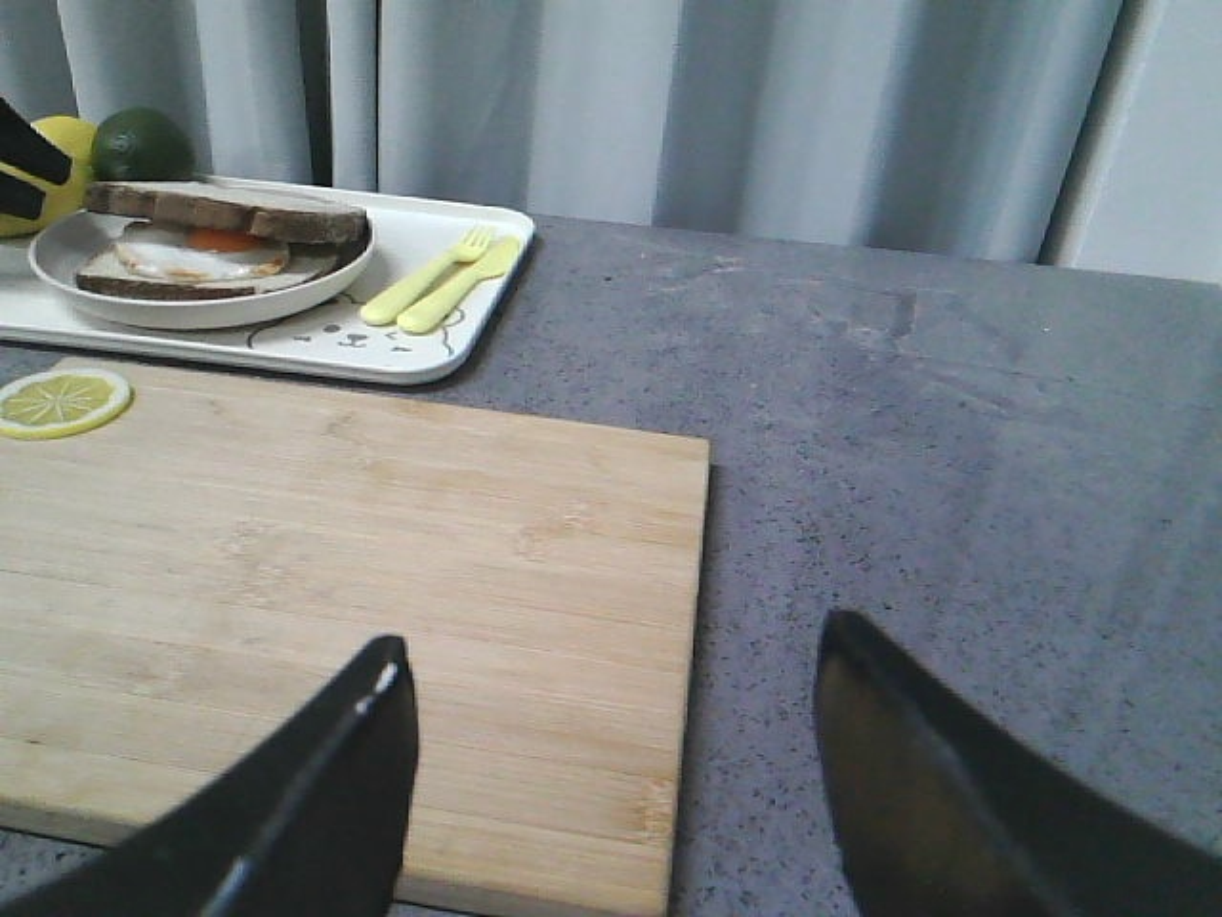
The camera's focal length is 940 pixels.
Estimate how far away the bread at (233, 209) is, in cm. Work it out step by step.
Physical size ~ 16.7 cm
Opposite edges: (87, 191), (365, 227)
Size in pixels = sqrt((365 - 87)**2 + (227 - 191)**2) = 280 px
Distance from the camera = focal length * physical size / size in pixels = 940 * 16.7 / 280 = 56.1 cm
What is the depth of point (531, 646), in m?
0.33
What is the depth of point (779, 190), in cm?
74.0
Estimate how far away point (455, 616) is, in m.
0.34
